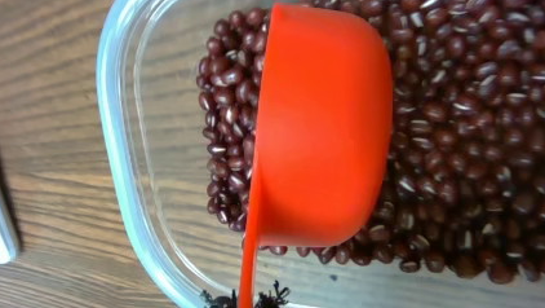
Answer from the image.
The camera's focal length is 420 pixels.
Estimate the real-world distance between the surface at 120,17 and the surface at 169,89.
A) 15 cm B) 9 cm
B
Tell me the distance between the camera and the surface at 120,17.
A) 2 cm B) 5 cm C) 12 cm
C
What's the z-distance of the surface at 91,52 from the camera?
A) 101 cm B) 47 cm C) 22 cm D) 10 cm
C
